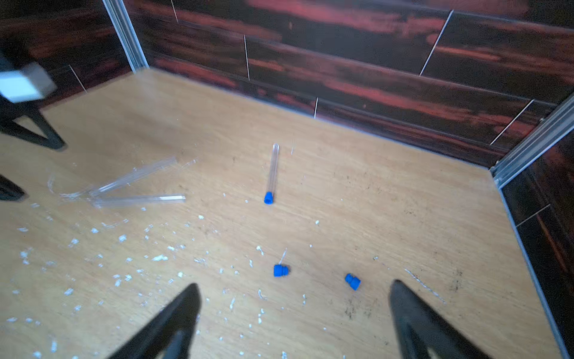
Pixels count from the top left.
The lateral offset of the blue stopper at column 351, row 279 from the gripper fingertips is 9cm to the right.
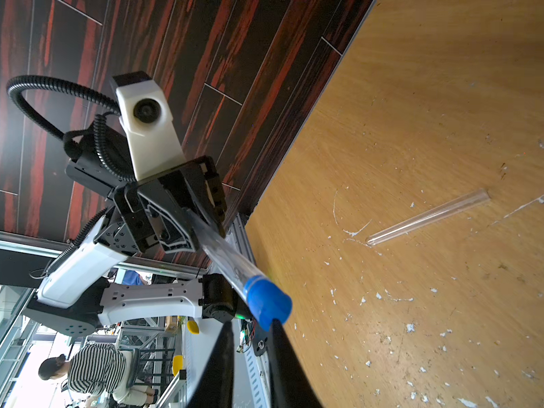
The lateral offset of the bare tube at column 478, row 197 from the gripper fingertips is 27cm to the right.
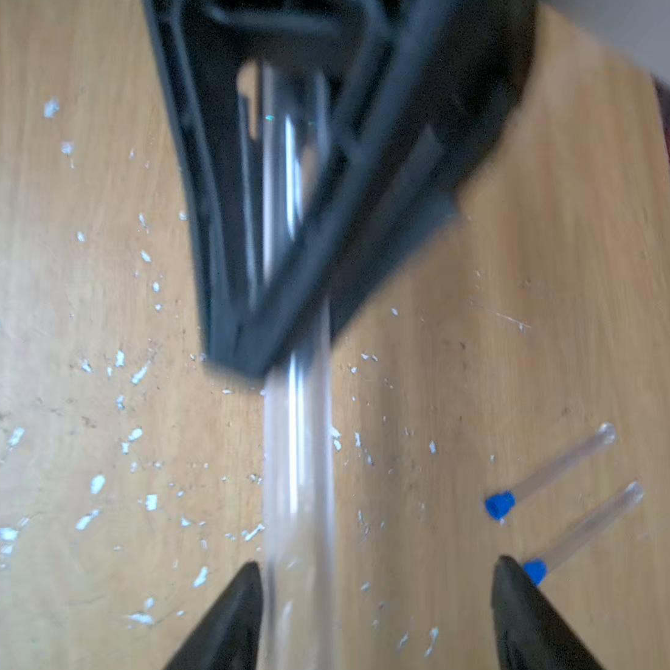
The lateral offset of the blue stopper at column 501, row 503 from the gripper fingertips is 10cm to the right.
